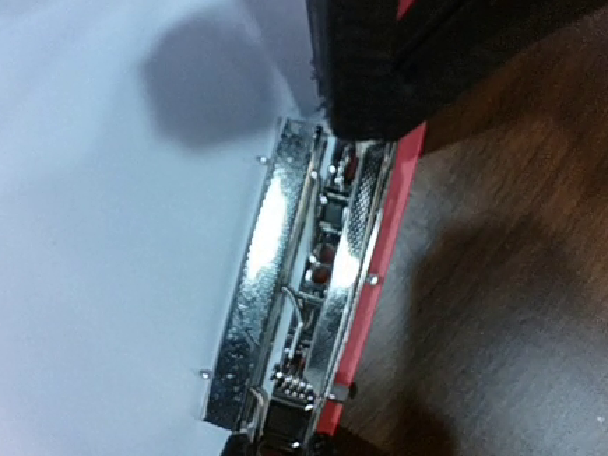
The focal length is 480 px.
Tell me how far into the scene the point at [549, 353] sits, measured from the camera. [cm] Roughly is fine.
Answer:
9 centimeters
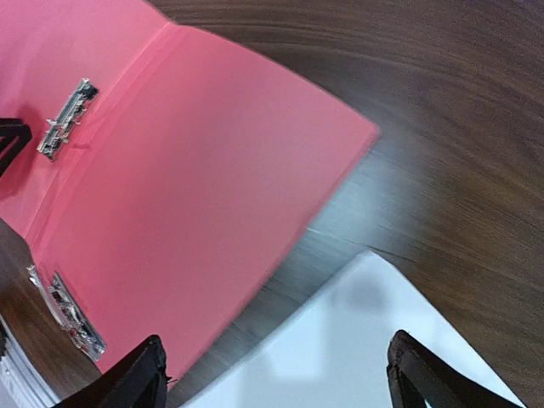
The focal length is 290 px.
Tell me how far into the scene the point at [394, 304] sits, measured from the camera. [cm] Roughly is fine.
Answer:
17 centimeters
